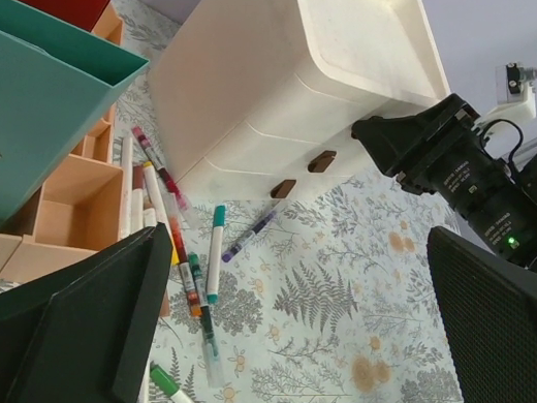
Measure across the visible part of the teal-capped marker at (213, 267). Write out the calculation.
Actual size ≈ 12.3 cm
Edge pixels: (210, 304), (220, 205)
Size in the image = √((220 - 210)² + (304 - 205)²) = 100 px
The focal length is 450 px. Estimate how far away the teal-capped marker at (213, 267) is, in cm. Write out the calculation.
Depth = focal length · actual size / size in the image = 450 · 12.3 / 100 = 55.4 cm
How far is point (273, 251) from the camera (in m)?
0.592
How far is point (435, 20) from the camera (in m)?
0.702
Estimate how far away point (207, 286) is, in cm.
49.8
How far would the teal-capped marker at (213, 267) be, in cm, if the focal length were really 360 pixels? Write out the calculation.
Depth = focal length · actual size / size in the image = 360 · 12.3 / 100 = 44.3 cm
